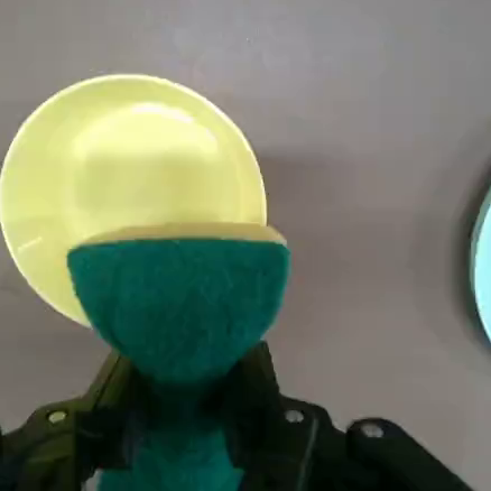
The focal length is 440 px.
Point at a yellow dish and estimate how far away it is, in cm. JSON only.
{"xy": [119, 151], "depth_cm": 22.5}
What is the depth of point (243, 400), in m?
0.109
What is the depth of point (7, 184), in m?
0.191
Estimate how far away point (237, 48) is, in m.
0.219
